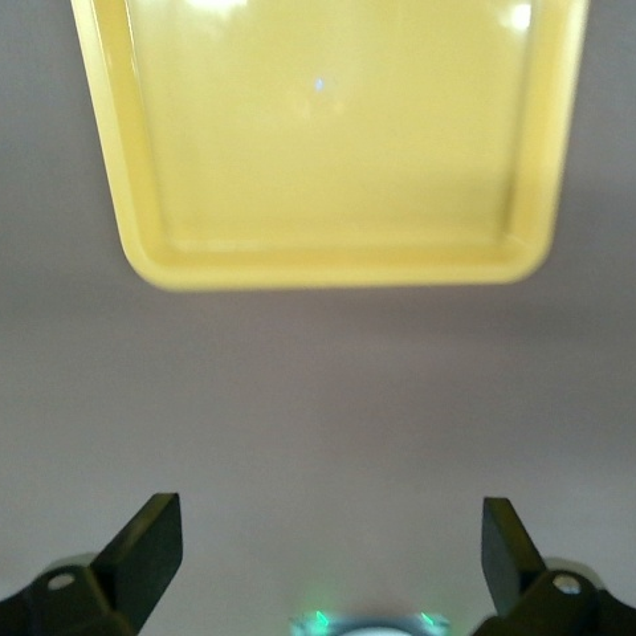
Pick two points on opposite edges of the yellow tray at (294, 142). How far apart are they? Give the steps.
Physical span ≈ 33.5 cm
Edge pixels: (102, 144), (565, 144)
Span in the image = 565 − 102 = 463 px
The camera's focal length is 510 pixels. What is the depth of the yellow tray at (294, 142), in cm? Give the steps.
Depth = focal length × physical span / span in the image = 510 × 33.5 / 463 = 36.9 cm
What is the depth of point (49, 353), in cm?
45.4
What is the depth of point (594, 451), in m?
0.536
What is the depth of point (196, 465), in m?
0.515
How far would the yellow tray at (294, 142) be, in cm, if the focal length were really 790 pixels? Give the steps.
Depth = focal length × physical span / span in the image = 790 × 33.5 / 463 = 57.2 cm
